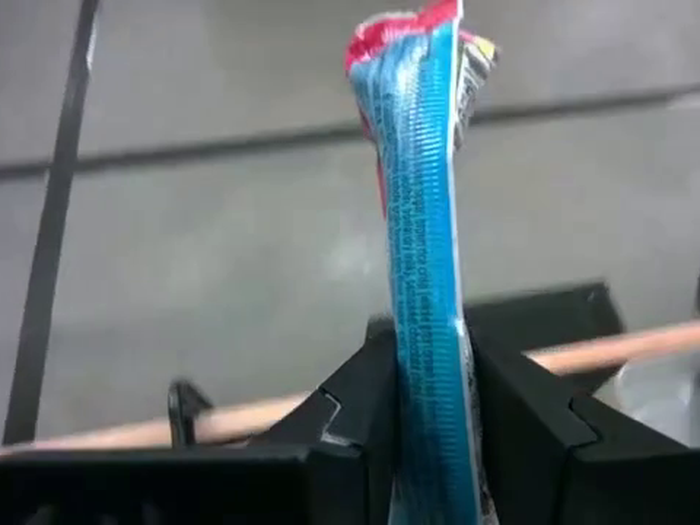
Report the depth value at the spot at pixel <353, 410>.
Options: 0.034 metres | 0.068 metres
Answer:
0.068 metres
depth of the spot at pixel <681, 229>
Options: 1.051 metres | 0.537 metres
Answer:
0.537 metres
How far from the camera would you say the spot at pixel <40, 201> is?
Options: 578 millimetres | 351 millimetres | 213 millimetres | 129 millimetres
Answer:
578 millimetres
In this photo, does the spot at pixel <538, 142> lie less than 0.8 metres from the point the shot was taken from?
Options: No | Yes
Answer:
Yes
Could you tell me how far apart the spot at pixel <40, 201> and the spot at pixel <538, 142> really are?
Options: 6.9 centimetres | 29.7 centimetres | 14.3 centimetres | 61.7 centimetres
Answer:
61.7 centimetres
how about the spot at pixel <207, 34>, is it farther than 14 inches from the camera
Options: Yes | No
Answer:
Yes
